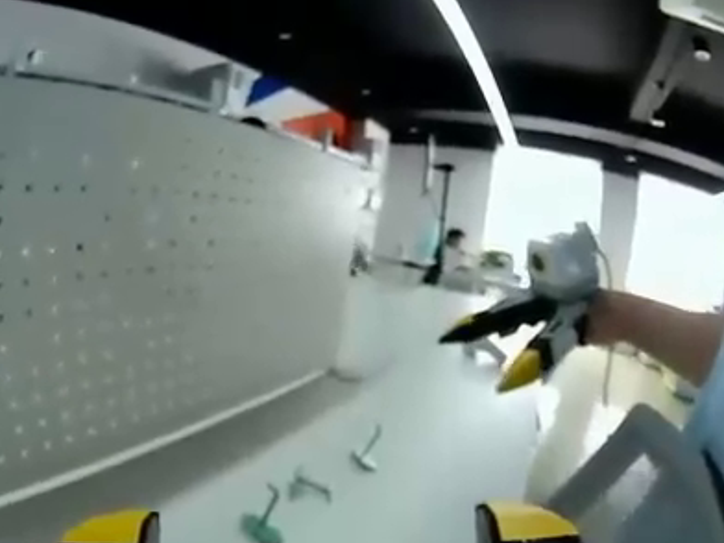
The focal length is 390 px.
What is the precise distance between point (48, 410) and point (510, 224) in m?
5.570

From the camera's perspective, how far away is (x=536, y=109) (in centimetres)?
414.9

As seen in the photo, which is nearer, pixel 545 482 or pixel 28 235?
pixel 28 235

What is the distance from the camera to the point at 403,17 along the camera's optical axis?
9.017ft

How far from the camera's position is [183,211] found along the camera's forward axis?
1.209ft

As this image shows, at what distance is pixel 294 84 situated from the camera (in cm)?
386.9

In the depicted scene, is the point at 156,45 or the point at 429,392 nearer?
the point at 429,392

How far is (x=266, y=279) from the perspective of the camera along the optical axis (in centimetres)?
50.4

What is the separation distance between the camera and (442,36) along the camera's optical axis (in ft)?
9.872

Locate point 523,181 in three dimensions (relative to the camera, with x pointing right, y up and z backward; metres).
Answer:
(2.291, 1.309, -5.143)

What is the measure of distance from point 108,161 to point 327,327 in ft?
1.517

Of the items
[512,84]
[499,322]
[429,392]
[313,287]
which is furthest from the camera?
[512,84]

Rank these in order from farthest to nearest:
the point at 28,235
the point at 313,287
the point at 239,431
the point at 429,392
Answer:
the point at 429,392 > the point at 313,287 > the point at 239,431 > the point at 28,235

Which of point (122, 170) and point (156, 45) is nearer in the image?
point (122, 170)

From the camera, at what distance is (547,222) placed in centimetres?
495.9

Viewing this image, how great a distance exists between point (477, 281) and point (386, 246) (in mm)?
2296

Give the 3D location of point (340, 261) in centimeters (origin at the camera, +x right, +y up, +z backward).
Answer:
(-3.6, 1.7, -66.3)

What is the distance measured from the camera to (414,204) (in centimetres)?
549.2

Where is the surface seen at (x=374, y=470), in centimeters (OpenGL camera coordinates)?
(1.8, -22.4, -40.7)

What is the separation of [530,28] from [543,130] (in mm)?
2178

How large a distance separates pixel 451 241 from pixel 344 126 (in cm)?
216.7

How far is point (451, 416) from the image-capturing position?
0.581 metres

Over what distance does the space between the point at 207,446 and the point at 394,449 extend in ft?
0.762
